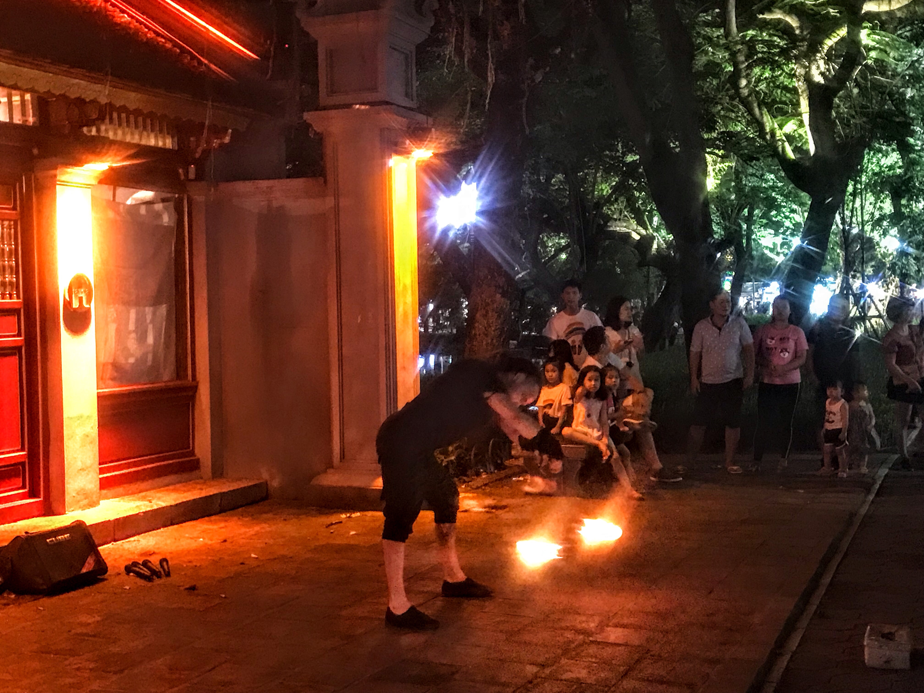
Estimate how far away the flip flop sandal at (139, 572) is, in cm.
786.7
